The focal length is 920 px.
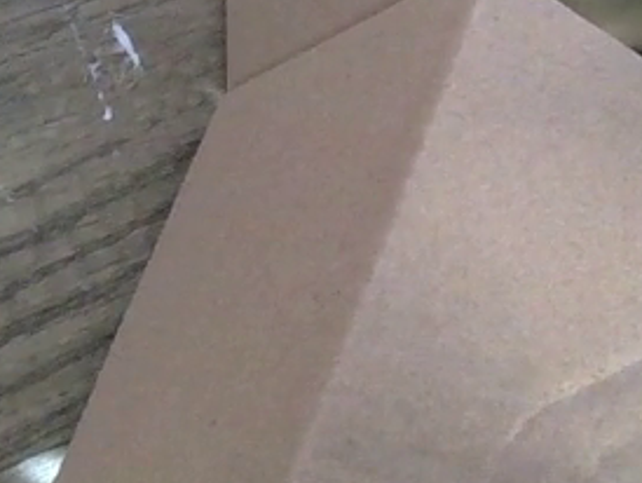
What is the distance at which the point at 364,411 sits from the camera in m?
0.12

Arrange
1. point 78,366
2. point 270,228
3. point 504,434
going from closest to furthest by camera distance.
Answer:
point 504,434 → point 270,228 → point 78,366

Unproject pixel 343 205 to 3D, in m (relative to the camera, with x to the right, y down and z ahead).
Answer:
(0.003, -0.005, 0.133)

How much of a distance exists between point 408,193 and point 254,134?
0.07 meters

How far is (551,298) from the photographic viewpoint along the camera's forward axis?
120 mm

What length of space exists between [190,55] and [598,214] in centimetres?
13.2

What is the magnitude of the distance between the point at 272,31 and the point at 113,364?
3.14 inches

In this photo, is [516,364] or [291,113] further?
[291,113]

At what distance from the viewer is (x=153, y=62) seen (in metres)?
0.22

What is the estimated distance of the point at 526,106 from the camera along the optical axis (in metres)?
0.12

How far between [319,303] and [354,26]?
0.06 m

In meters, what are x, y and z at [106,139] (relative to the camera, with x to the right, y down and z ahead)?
(-0.051, -0.024, 0.215)

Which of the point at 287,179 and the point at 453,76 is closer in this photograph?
the point at 453,76

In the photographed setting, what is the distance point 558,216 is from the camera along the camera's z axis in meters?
0.12

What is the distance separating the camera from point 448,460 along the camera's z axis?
11.5cm

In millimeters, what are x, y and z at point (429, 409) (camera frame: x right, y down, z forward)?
(14, 21, 116)

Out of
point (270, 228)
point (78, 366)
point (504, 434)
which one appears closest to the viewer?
point (504, 434)

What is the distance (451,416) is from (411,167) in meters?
0.03

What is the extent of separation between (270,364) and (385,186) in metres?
0.03

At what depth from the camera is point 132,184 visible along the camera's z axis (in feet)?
0.72

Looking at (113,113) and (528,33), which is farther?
(113,113)

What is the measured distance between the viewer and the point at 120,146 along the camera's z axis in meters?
0.22

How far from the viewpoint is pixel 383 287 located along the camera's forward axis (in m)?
0.12
